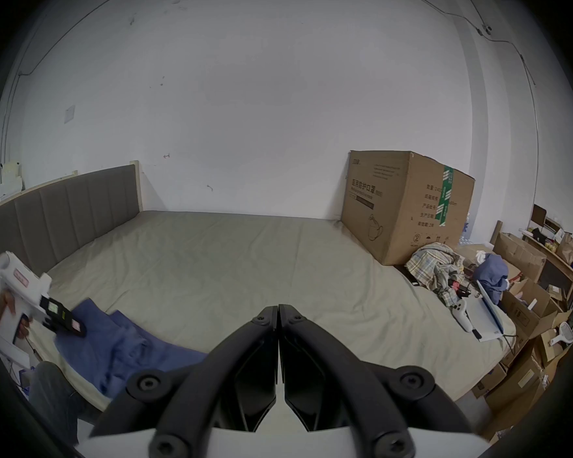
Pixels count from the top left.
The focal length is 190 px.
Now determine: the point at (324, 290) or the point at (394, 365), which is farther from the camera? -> The point at (324, 290).
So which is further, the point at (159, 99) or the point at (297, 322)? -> The point at (159, 99).
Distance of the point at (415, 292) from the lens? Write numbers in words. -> Fifty-six centimetres.
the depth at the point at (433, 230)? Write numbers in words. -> Seventy centimetres.
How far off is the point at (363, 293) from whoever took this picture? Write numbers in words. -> Fifty-six centimetres.
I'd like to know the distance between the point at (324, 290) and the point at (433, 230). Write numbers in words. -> Sixty-two centimetres.
